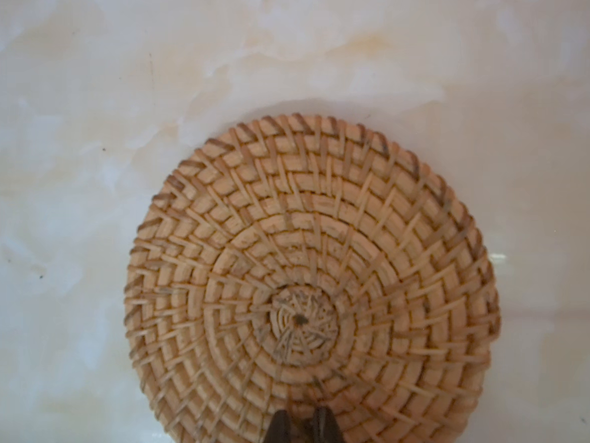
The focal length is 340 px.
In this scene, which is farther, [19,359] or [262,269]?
[19,359]

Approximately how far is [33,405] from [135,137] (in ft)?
0.309

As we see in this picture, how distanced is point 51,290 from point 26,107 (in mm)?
58

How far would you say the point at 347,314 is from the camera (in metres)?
0.093

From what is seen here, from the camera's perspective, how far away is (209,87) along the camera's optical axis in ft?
0.349

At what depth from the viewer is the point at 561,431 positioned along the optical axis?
9.0cm

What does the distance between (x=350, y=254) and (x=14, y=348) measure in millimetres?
121

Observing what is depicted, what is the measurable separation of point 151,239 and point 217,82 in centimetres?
4.9

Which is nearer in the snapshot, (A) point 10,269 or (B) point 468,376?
(B) point 468,376

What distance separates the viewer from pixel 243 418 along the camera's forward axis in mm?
98

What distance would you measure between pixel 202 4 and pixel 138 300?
87 mm

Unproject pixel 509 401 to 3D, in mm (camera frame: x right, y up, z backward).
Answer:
(60, -47, -92)

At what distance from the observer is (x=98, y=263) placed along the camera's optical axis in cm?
11.3

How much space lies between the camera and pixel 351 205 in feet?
0.304

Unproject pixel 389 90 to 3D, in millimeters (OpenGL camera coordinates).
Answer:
(27, 35, -97)

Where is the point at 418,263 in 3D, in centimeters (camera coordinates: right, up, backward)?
(3.3, -1.0, -8.9)

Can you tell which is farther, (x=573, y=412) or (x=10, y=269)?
(x=10, y=269)

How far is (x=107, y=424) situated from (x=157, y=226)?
6.6cm

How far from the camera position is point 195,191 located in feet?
0.329

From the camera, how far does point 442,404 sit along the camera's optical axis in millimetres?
88

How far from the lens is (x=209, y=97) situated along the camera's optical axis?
106 mm
